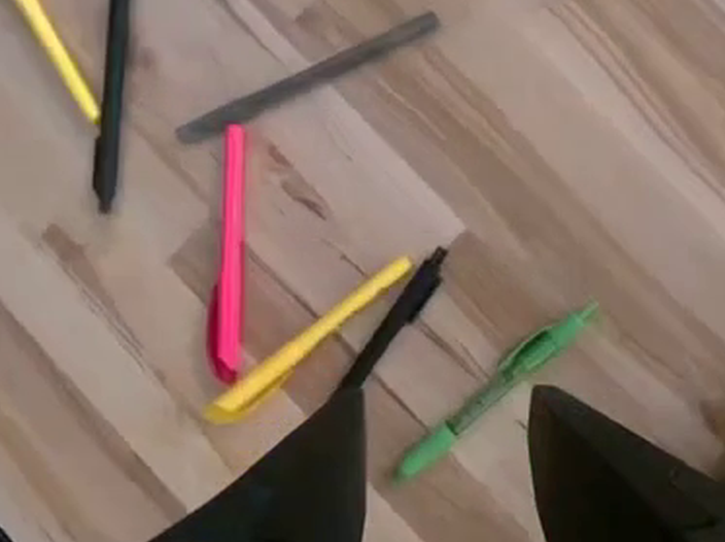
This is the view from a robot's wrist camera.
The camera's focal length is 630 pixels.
If the green marker near [500, 391] tows the pink marker near [228, 255] behind it, which way is the pair heading in the image, right or left? Answer in JSON. Answer: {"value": "right"}
If a laser dot intended for the green marker near [500, 391] fell on the pink marker near [228, 255], would the dot be off to the right or left of where it should be? Answer in JSON. Answer: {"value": "left"}
Scanning the photo from top to bottom, do you reach the green marker near [500, 391] after the pink marker near [228, 255]? Answer in JSON. Answer: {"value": "yes"}
Taking the top-left corner as the origin, which would have the minimum y pixel coordinate, the pink marker near [228, 255] or the green marker near [500, 391]? Answer in JSON. Answer: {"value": "the pink marker"}
